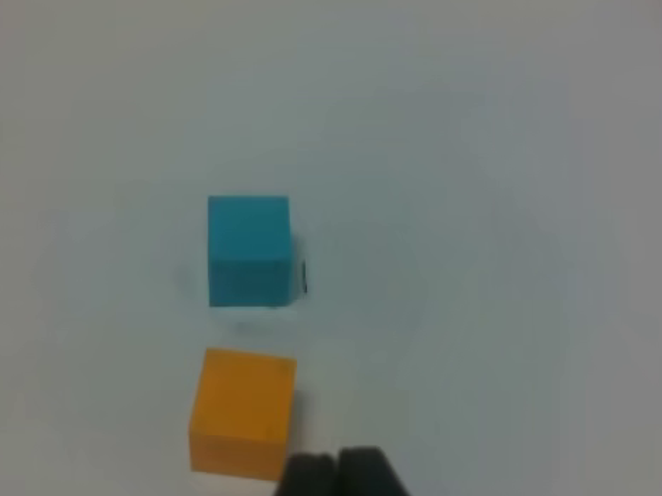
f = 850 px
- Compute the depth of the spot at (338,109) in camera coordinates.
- 53.3 cm
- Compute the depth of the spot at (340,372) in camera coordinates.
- 41.4 cm
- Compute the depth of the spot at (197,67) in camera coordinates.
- 54.6 cm
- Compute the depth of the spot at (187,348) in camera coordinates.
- 41.4 cm
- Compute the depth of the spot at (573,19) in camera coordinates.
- 61.1 cm
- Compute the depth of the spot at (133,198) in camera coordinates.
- 47.1 cm
